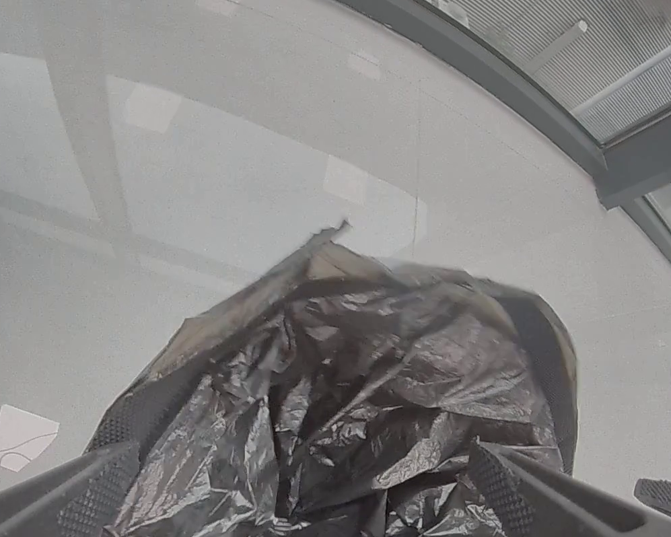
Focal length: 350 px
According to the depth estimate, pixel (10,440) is 21 centimetres from the camera.
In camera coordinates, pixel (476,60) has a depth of 65 centimetres.
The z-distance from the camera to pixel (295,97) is 46 centimetres.
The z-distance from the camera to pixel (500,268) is 54 centimetres.
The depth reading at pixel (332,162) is 45 centimetres.
